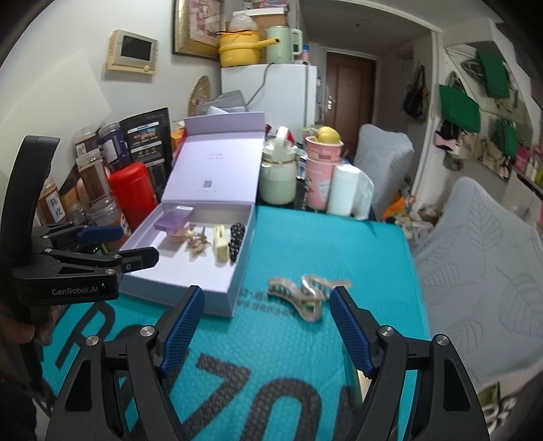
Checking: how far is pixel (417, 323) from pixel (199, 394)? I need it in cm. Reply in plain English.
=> approx 33.0 centimeters
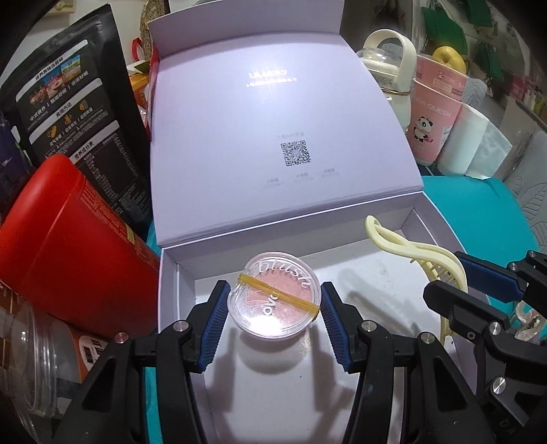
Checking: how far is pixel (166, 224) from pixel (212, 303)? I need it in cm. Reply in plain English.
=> approx 7.3 centimeters
